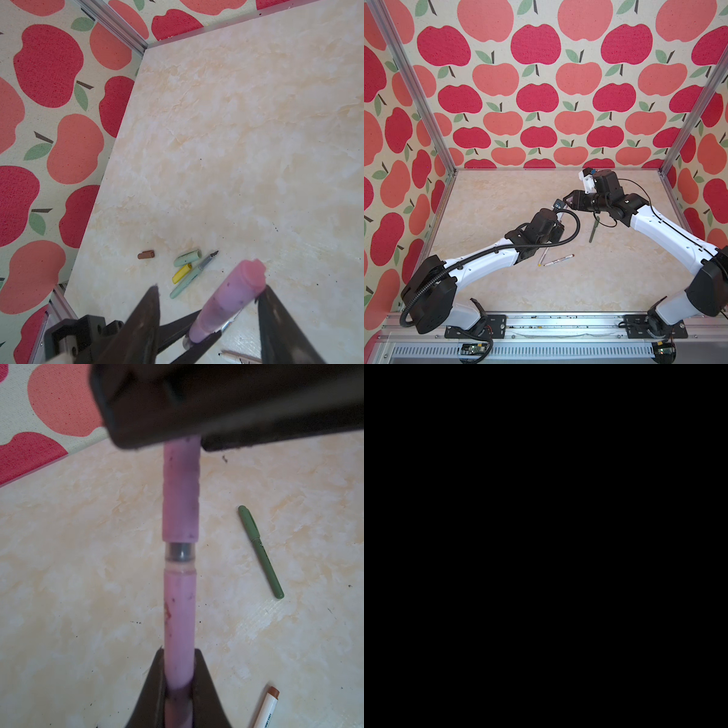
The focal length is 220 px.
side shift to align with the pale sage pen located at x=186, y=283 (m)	left by 0.03
